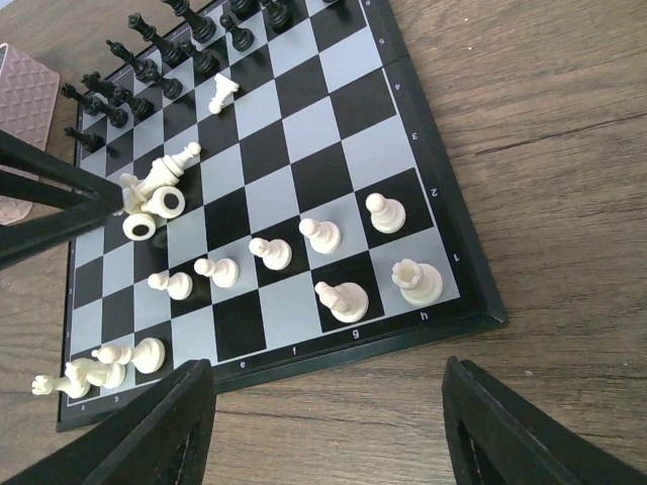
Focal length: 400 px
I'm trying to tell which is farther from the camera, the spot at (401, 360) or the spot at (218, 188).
The spot at (218, 188)
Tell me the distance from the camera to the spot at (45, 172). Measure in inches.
7.9 in
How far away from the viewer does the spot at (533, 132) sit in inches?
7.1 in
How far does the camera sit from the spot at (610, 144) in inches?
6.5 in
